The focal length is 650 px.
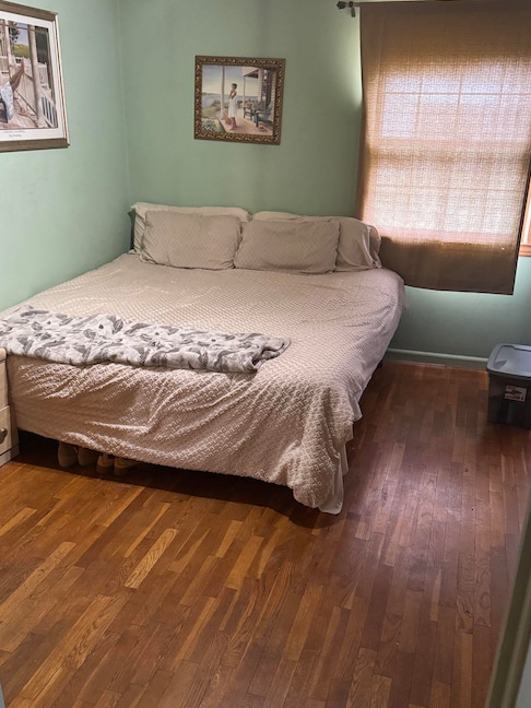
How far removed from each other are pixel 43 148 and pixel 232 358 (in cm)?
190

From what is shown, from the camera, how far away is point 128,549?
2.39 m

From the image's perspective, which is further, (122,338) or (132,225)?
(132,225)

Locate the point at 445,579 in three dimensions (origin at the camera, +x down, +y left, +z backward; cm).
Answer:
(81, -64, -228)

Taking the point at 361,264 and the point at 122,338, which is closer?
the point at 122,338

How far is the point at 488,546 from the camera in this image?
247 cm

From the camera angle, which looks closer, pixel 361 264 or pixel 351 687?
pixel 351 687

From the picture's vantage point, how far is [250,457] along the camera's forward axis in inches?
104

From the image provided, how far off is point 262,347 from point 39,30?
223cm

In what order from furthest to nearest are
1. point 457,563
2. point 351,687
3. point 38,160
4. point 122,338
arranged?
point 38,160
point 122,338
point 457,563
point 351,687

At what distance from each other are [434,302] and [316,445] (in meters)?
2.07

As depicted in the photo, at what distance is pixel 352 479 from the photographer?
9.59 feet

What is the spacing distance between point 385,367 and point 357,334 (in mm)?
1319

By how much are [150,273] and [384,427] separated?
5.65ft

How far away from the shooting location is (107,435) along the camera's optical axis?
283cm

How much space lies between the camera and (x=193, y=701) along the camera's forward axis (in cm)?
173

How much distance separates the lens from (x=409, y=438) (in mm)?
3323

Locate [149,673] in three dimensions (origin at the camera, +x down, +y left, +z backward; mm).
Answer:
(934, 340, -1826)

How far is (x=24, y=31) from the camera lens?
3.43 meters

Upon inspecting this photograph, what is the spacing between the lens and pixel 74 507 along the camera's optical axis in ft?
8.73

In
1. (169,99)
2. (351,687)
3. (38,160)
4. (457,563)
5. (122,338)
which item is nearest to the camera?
(351,687)

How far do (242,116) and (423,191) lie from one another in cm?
126

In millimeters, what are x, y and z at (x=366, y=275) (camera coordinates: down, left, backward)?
(-460, -600, -3892)
